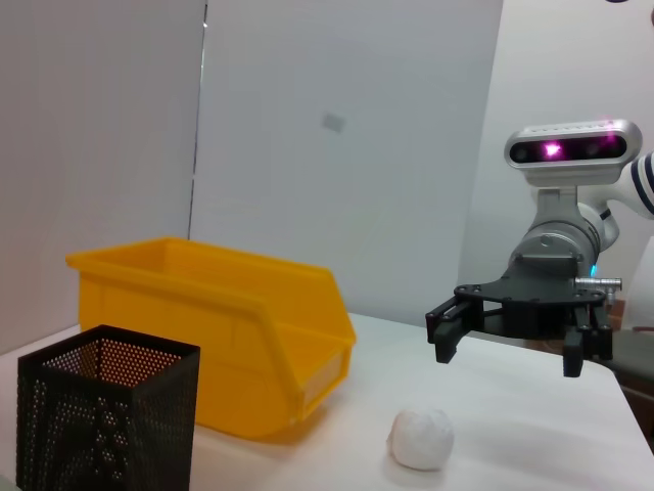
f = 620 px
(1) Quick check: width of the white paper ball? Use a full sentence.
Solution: The span of the white paper ball from edge to edge is 4.9 centimetres.
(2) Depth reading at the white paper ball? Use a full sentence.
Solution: The white paper ball appears at a camera distance of 47.8 centimetres.
